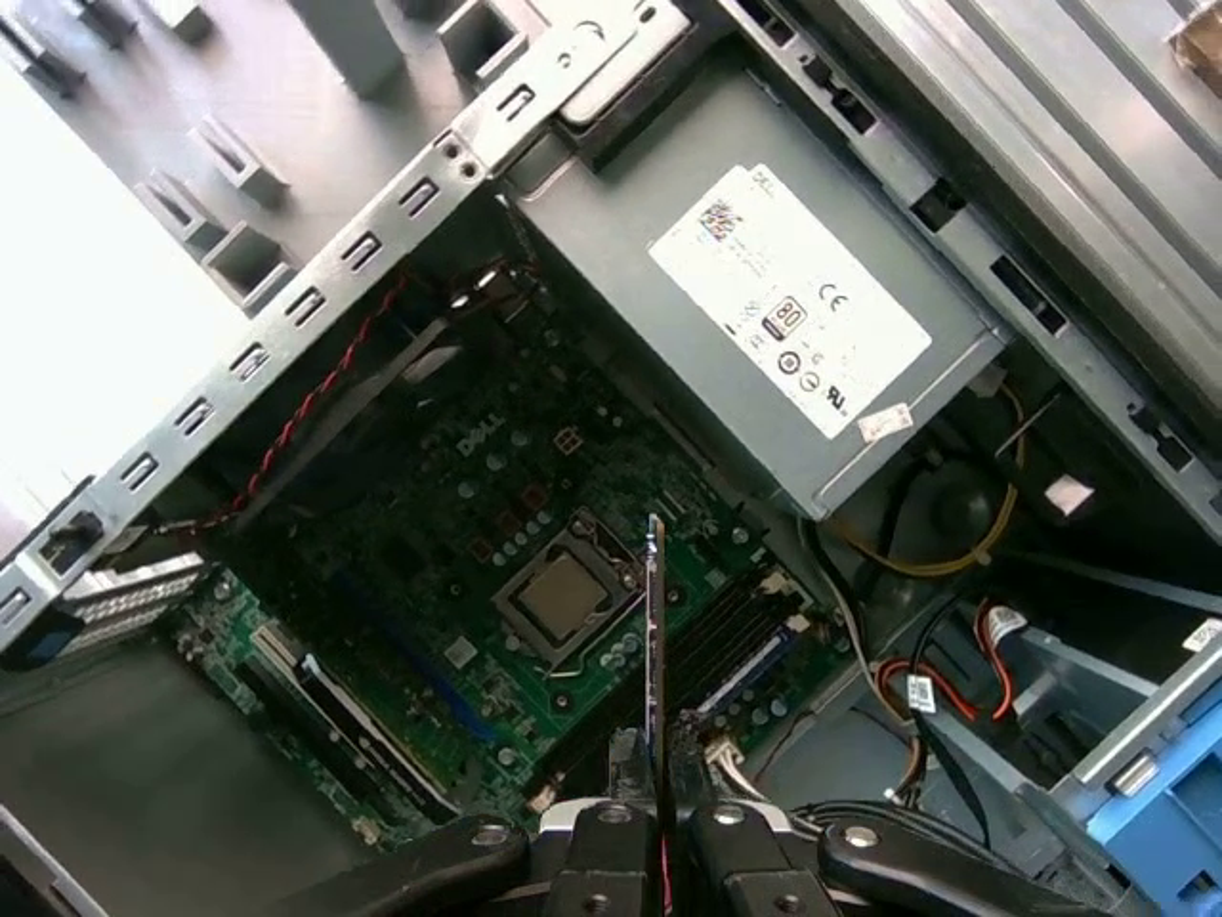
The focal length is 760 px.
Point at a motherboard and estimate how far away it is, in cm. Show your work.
Location: (430, 639)
Edges: (313, 781), (703, 470)
Apparent size = sqrt((703 - 313)**2 + (781 - 470)**2) = 499 px
Actual size ~ 24.5 cm
Distance = focal length * actual size / apparent size = 760 * 24.5 / 499 = 37.3 cm
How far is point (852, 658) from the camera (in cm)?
36.9
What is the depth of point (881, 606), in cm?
37.6
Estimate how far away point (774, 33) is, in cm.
21.2
